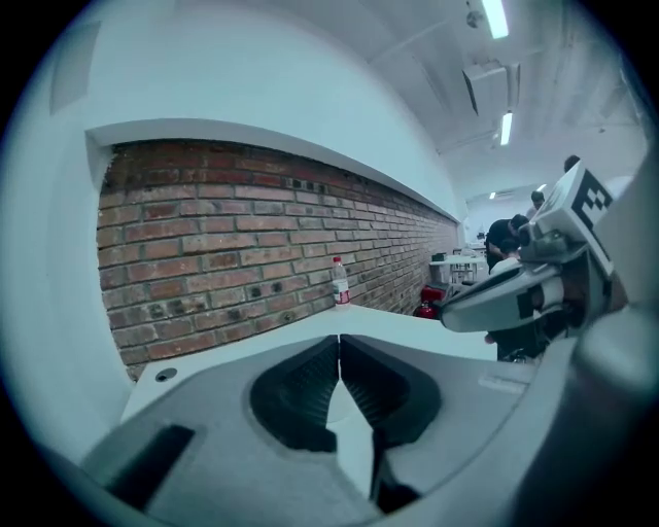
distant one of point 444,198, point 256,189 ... Point 444,198.
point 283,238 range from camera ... 580 mm.
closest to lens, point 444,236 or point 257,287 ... Point 257,287.
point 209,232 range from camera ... 416 mm.
